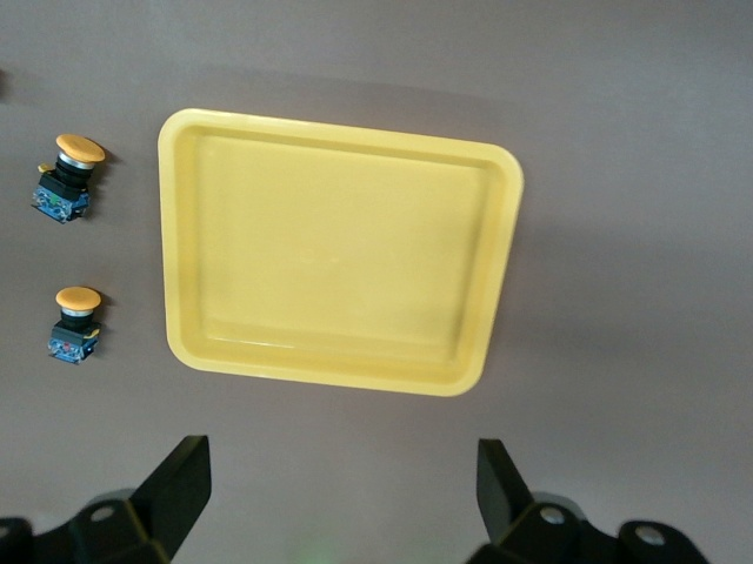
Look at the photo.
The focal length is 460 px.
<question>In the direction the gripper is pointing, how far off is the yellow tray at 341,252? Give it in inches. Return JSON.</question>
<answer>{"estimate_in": 12}</answer>
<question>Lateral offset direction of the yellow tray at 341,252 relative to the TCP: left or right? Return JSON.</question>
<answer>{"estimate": "left"}</answer>
